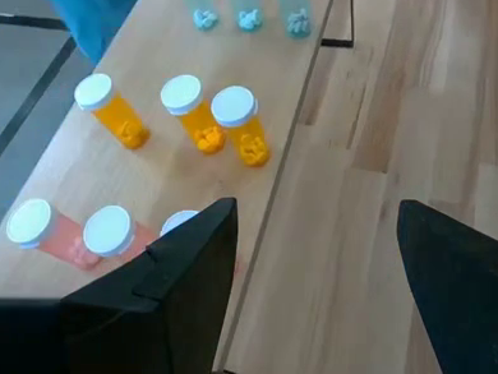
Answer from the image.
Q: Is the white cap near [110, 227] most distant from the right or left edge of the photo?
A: right
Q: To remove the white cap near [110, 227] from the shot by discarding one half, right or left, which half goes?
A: left
